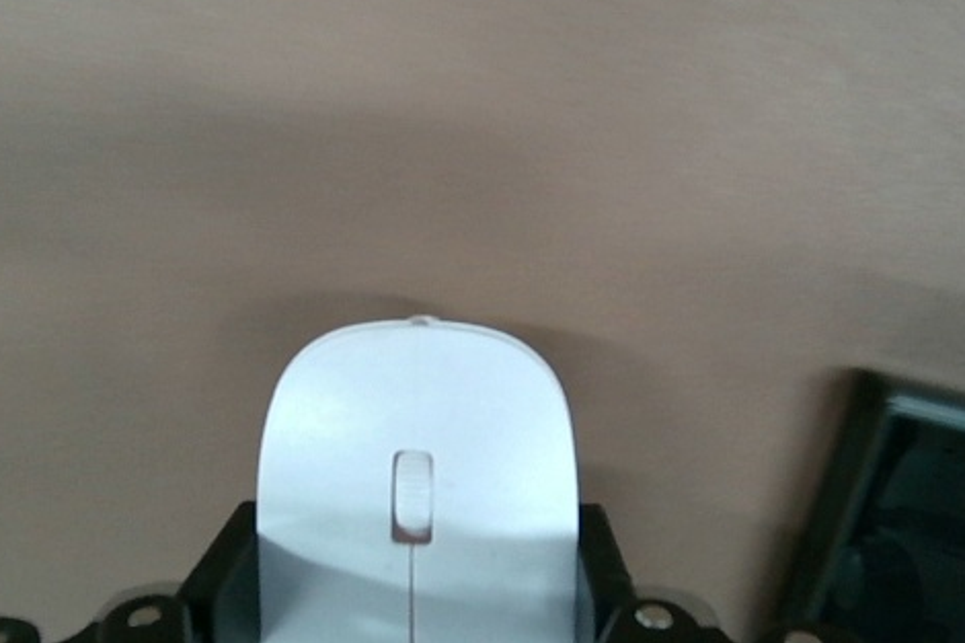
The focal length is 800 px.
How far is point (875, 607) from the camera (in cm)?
16.1
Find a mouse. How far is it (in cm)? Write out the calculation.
Location: (419, 469)
Opposite edges: (259, 537), (575, 537)
Size in the image = 575 - 259 = 316 px
Physical size ≈ 5.4 cm
Depth = focal length · physical size / size in the image = 800 · 5.4 / 316 = 13.7 cm
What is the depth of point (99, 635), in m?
0.112
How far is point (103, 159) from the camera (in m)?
0.171
